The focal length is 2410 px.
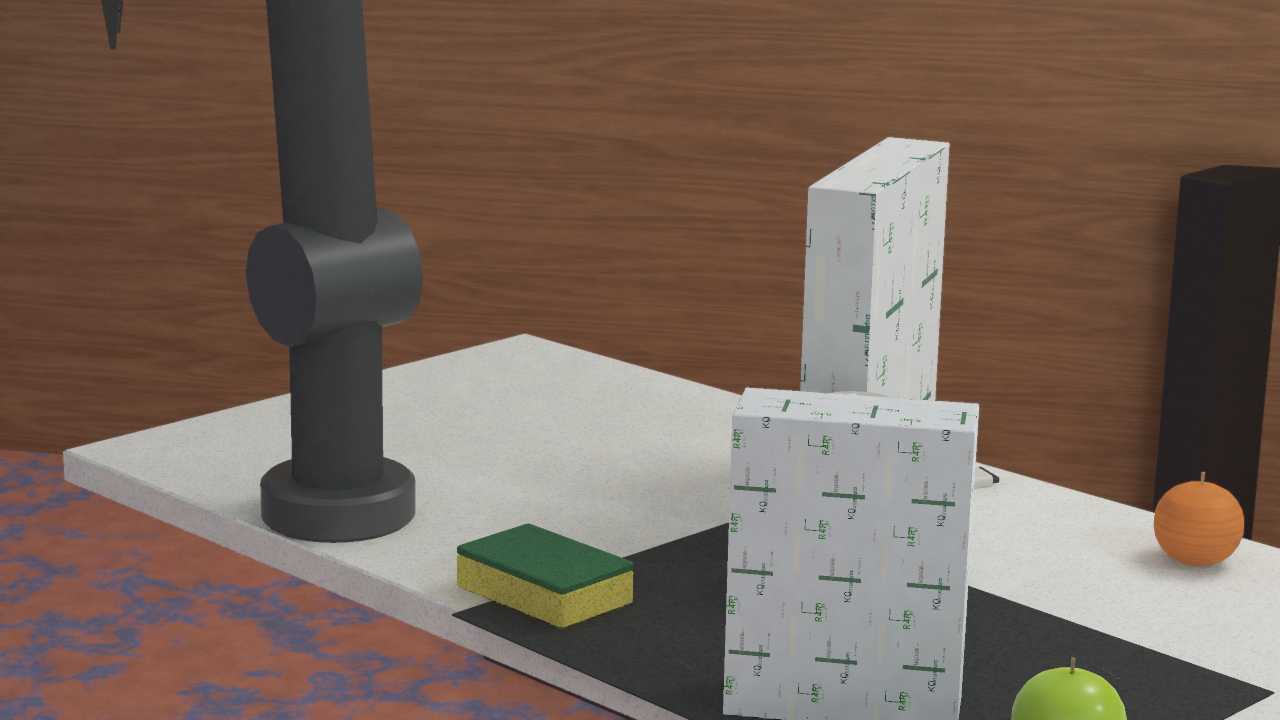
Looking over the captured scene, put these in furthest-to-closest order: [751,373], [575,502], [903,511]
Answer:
[751,373] → [575,502] → [903,511]

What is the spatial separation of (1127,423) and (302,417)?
2.741 meters

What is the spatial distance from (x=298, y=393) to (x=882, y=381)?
1.461ft

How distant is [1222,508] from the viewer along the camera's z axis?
1.798 meters

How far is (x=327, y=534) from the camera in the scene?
1834 millimetres

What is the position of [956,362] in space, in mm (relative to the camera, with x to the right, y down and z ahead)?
(572, 5, 4362)

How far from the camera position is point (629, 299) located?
443.8 cm

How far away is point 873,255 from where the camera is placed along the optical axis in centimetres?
177.0

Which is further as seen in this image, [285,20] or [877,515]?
[285,20]

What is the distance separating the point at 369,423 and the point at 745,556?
0.437 m

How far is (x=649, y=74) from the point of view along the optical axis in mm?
4316

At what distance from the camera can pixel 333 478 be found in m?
1.848

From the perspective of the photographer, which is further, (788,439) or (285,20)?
(285,20)

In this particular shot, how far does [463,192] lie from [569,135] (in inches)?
9.03

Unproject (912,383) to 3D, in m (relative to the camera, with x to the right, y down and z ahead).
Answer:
(0.218, 0.019, 1.928)

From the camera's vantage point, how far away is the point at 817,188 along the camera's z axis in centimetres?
177.2

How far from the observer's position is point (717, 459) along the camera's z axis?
2049 millimetres
